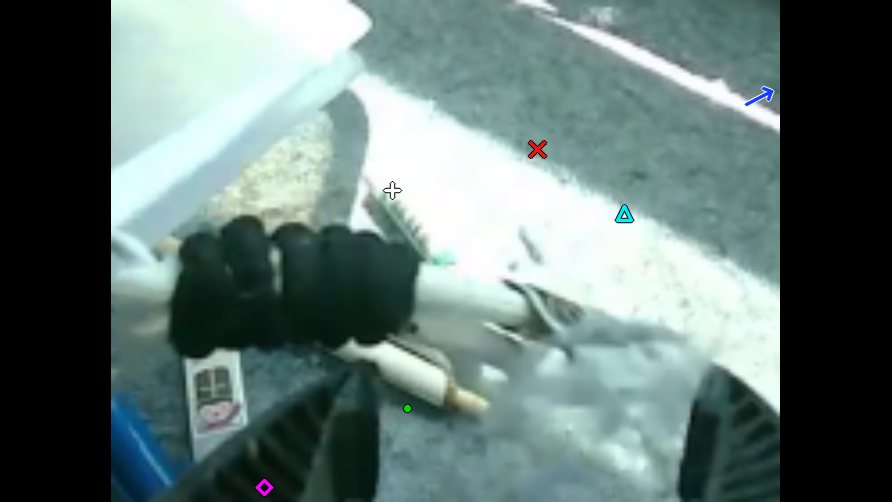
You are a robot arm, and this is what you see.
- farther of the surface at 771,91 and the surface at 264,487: The surface at 771,91
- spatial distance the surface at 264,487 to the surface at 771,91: 30.3 cm
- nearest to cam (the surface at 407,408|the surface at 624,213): The surface at 407,408
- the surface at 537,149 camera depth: 32.2 cm
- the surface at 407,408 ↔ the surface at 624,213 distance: 10.7 cm
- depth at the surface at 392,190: 30.6 cm
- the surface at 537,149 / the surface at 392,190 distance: 5.8 cm
